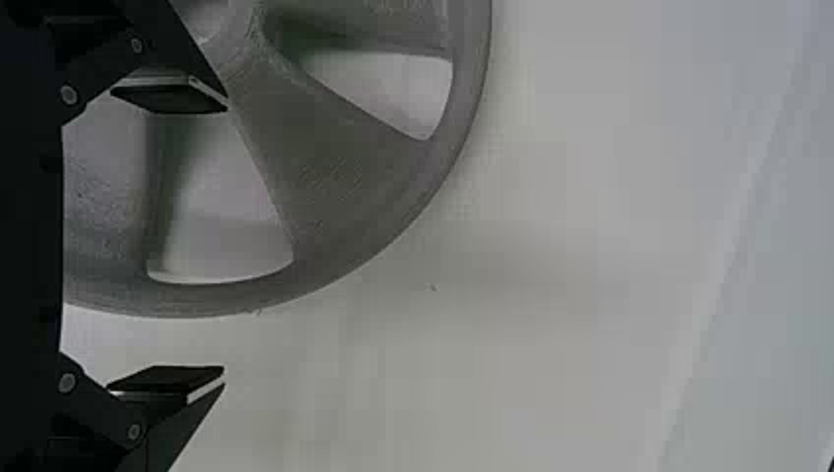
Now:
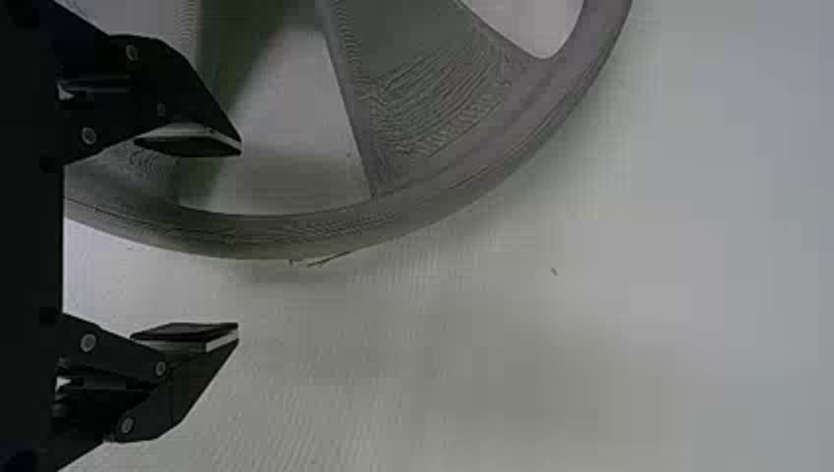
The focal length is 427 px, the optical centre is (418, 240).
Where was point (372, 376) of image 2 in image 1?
[305, 373]
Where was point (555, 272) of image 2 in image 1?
[433, 293]
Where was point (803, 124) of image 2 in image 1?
[616, 173]
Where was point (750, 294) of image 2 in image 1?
[571, 296]
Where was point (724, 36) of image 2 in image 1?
[563, 108]
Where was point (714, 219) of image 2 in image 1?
[549, 246]
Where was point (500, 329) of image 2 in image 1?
[394, 334]
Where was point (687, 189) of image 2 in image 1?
[530, 227]
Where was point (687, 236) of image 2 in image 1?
[528, 260]
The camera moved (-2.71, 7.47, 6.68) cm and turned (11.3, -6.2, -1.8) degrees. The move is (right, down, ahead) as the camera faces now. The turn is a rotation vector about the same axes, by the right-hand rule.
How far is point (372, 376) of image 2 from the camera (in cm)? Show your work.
Match in image 1: (305, 373)
Lens distortion: small
Without the rotation = (305, 373) rotated by (-11.3, 6.2, 1.8) degrees = (340, 465)
Disparity in y = 465 − 376 = 89 px
Pixels from centre = 465 − 240 = 225 px
Depth = (focal length × move down − pixels from centre × move ahead) ÷ disparity = (427 × 7.47 − 225 × 6.68) ÷ 89 = (3189.69 − 1503) ÷ 89 = 1686.69 ÷ 89 = 19.0 cm
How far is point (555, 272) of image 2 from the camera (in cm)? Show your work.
Match in image 1: (433, 293)
Lens distortion: small
Without the rotation = (433, 293) rotated by (-11.3, 6.2, 1.8) degrees = (478, 384)
Disparity in y = 384 − 272 = 112 px
Pixels from centre = 384 − 240 = 144 px
Depth = (focal length × move down − pixels from centre × move ahead) ÷ disparity = (427 × 7.47 − 144 × 6.68) ÷ 112 = (3189.69 − 961.92) ÷ 112 = 2227.77 ÷ 112 = 19.9 cm
